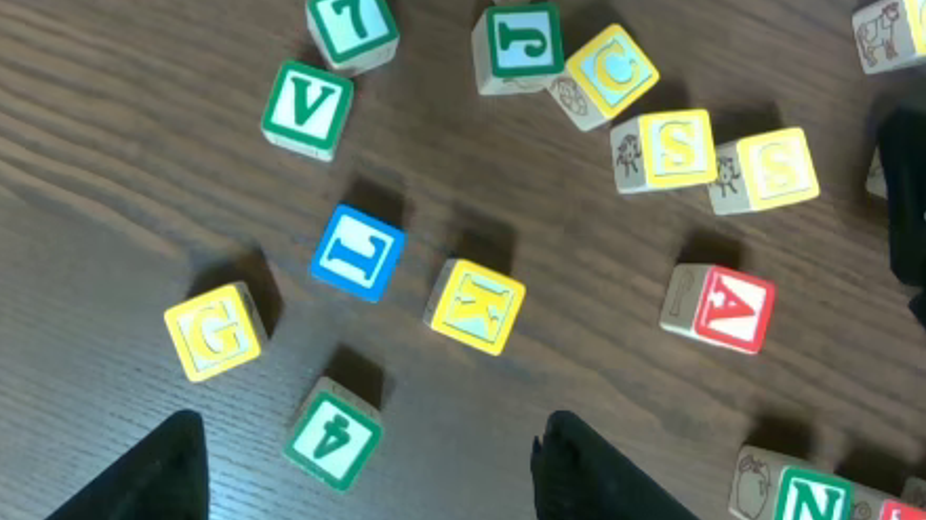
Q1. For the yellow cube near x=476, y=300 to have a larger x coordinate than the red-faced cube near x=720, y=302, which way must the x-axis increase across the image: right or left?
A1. left

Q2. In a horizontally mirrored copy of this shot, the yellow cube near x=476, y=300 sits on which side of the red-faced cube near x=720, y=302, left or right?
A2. right

